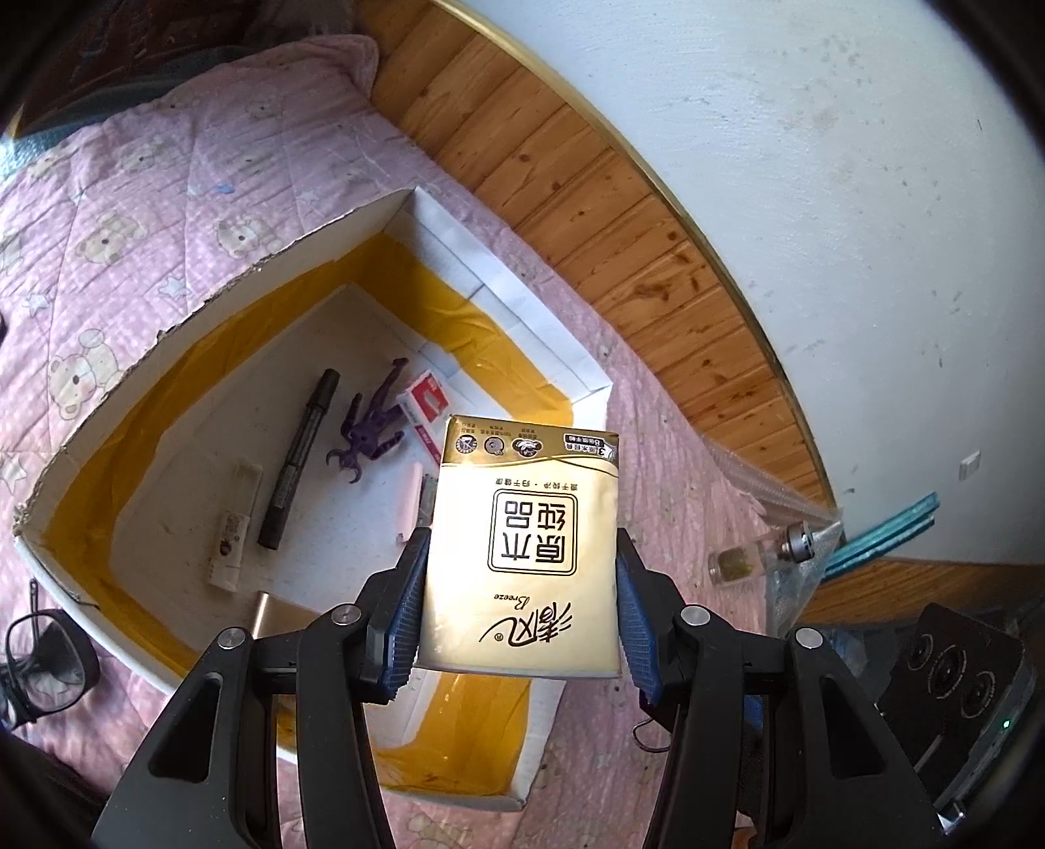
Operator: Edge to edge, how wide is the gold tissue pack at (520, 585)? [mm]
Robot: 49 mm
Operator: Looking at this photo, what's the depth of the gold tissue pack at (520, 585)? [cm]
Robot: 9.7 cm
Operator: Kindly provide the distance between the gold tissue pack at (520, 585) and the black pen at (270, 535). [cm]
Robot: 17.8 cm
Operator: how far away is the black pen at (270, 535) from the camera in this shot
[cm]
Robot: 19.8 cm
